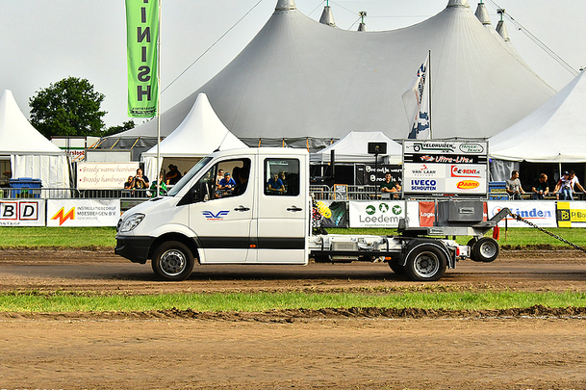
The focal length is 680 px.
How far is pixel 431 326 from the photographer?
8012 millimetres

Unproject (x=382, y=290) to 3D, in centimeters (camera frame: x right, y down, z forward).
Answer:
(142, 152, 1083)

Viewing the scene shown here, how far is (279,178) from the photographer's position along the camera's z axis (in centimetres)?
1167

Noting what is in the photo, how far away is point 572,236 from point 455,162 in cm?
568

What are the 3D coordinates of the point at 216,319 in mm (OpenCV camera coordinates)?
(-939, 1514, 8311)

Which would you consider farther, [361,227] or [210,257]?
[361,227]

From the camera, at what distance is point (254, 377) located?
5.89 metres

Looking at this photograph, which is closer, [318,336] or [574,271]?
[318,336]

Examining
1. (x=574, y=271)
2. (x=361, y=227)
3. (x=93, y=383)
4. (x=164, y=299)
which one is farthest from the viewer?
(x=361, y=227)

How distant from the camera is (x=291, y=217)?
11640 mm

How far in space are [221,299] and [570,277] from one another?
22.8 feet

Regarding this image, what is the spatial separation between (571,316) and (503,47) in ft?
146

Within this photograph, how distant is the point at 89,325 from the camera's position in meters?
7.91

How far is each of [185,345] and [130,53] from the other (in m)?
16.4

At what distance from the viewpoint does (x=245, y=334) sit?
749cm

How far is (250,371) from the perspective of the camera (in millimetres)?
6090

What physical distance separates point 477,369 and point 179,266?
22.0 ft

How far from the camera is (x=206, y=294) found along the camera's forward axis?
33.5 ft

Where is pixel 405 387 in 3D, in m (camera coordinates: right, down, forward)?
(0.93, 1.60, 5.65)

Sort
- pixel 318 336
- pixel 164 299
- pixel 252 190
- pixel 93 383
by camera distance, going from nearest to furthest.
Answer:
1. pixel 93 383
2. pixel 318 336
3. pixel 164 299
4. pixel 252 190

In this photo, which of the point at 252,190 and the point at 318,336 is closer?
the point at 318,336

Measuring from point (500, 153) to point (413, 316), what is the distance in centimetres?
2444

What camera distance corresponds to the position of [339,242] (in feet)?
39.2
